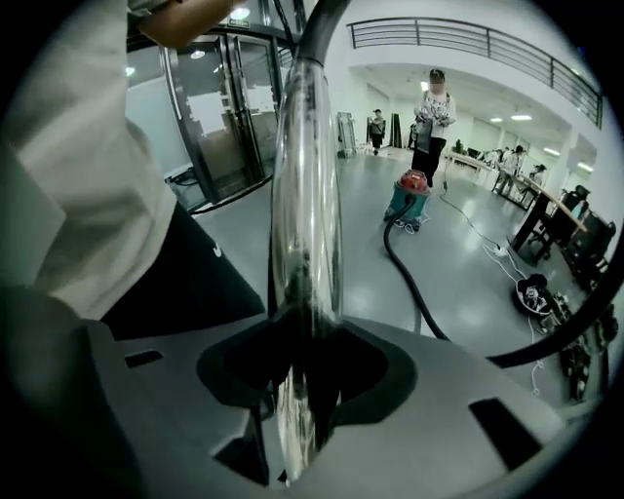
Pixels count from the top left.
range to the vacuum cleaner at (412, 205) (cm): 102
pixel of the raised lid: not in this picture
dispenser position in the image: not in view
